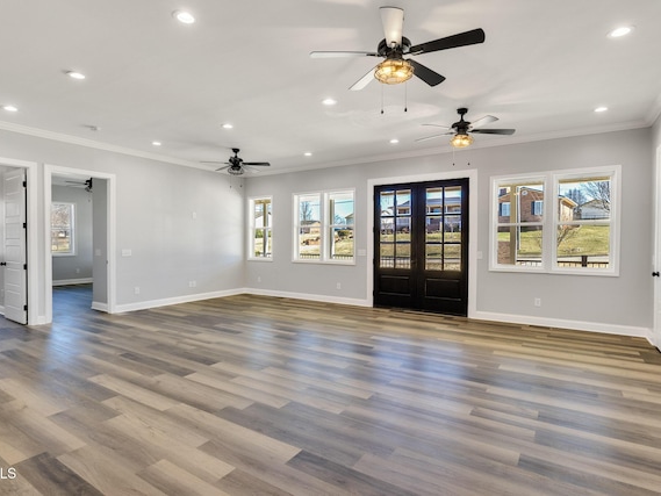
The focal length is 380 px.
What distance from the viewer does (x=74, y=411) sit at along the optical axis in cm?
282

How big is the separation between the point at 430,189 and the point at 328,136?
85.6 inches

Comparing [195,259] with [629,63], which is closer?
[629,63]

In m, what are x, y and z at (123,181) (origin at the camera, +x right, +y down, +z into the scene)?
(-3.70, -1.19, 6.71)

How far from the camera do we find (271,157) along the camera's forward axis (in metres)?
7.44

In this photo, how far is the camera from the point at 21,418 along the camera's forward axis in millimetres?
2690

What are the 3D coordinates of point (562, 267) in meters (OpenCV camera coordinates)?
(3.51, 0.30, 5.73)

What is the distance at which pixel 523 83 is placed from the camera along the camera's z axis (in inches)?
154

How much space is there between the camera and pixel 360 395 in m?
3.19

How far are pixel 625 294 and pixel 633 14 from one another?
3974mm

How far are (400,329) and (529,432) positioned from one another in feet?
9.95

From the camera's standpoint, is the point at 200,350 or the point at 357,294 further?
the point at 357,294

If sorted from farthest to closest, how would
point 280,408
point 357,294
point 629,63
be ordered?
point 357,294
point 629,63
point 280,408

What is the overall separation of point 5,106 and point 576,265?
802 cm

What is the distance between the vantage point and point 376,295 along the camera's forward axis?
741 centimetres

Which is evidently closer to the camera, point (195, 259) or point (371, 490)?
point (371, 490)

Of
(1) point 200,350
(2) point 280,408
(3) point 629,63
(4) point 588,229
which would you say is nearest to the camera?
(2) point 280,408

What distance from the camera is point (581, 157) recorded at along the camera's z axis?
556 cm

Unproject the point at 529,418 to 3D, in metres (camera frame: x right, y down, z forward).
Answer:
(1.45, 1.25, 2.77)

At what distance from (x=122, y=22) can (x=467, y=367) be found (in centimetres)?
431

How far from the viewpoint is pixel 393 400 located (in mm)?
3096

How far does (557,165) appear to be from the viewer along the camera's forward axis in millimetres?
5722

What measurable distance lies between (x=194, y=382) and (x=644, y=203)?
606 cm
